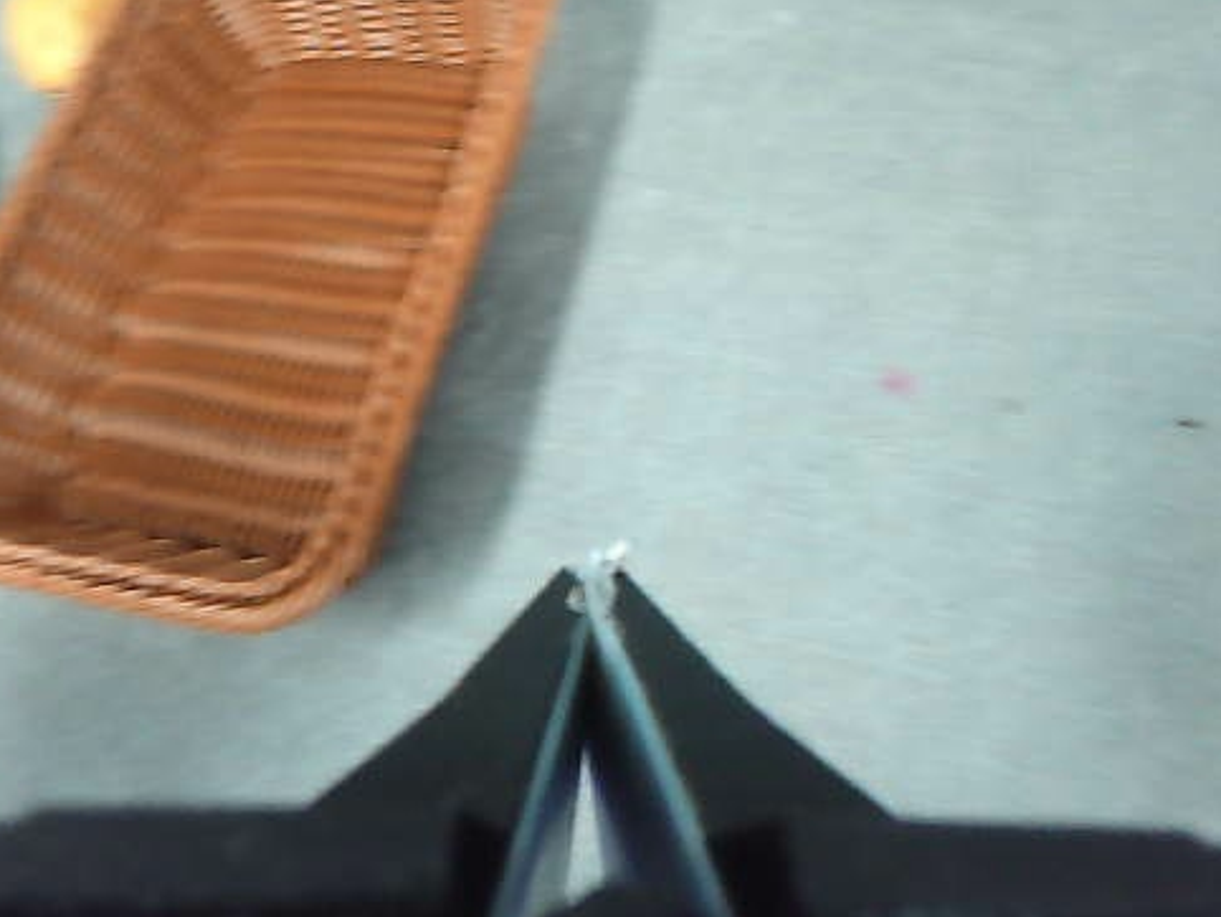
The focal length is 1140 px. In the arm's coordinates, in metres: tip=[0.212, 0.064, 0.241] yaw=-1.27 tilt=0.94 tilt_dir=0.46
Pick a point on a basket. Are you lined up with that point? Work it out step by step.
Basket: pixel (155, 414)
Where the gripper would land if it went straight down: (765, 886)
Offset right in the picture ~ -0.228 m
Offset up in the picture ~ 0.174 m
Picture right, in the arm's axes = (cos(yaw), sin(yaw)) = (cos(-1.27), sin(-1.27)) = (0.296, -0.955)
Picture up, in the arm's axes = (-sin(yaw), cos(yaw)) = (0.955, 0.296)
Move = offset right * picture right + offset up * picture up = -0.228 * (0.296, -0.955) + 0.174 * (0.955, 0.296) = (0.099, 0.269) m
New position = tip + move = (0.212, 0.064) + (0.099, 0.269) = (0.311, 0.333) m
Distance to move = sqrt(0.099**2 + 0.269**2) = 0.287 m
Lined up (within 0.02 m)? 0.287 >= 0.02, so no
